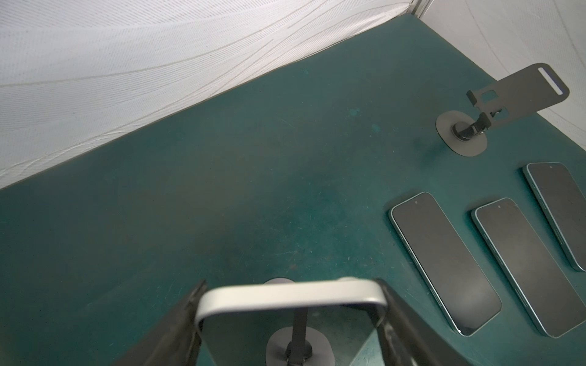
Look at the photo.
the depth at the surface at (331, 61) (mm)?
roughly 371 millimetres
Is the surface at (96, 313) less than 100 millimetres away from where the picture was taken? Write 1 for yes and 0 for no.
0
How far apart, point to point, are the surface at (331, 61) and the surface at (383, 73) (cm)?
roughly 10 centimetres
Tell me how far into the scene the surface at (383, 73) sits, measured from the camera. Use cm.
roughly 37 centimetres
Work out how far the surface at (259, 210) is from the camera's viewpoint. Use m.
roughly 0.25 metres
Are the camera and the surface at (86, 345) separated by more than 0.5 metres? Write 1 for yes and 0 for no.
0
